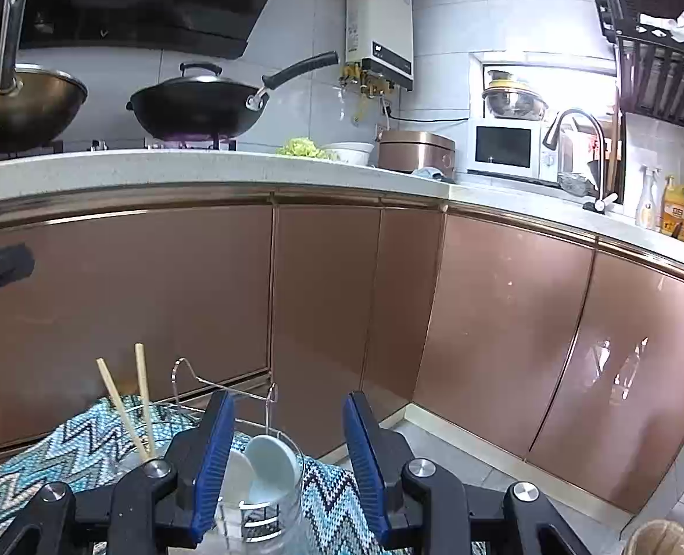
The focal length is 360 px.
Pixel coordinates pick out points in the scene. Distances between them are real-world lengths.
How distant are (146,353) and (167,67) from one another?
87.5cm

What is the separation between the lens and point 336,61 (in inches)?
24.26

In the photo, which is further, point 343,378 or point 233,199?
point 343,378

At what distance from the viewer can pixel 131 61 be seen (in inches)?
29.72

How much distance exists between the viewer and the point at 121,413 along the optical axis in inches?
8.39

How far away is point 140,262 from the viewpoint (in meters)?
0.420

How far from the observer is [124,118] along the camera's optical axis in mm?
795

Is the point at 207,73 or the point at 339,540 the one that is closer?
the point at 339,540

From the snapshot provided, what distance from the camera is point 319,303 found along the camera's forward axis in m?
0.704

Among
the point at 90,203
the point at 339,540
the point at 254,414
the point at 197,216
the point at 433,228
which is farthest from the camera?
the point at 433,228

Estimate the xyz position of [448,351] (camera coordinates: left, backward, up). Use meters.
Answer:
(-0.331, -1.046, -0.219)

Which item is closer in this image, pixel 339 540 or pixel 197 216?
pixel 339 540

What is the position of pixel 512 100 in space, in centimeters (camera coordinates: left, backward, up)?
(-73.3, -123.9, 74.1)

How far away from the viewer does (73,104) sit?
0.455m

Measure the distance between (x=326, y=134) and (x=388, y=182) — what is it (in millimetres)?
714

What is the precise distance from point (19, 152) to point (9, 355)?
410 mm

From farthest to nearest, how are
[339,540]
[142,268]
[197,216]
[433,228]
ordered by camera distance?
[433,228] → [197,216] → [142,268] → [339,540]

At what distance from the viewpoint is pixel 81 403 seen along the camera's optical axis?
1.246 ft

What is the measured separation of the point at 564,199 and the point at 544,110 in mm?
390

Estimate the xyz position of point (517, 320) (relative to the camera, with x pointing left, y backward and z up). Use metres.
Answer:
(-0.481, -0.885, -0.104)

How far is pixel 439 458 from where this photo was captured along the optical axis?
99.5 centimetres

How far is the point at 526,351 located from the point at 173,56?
1.317 meters

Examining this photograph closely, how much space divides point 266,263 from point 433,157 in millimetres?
1010
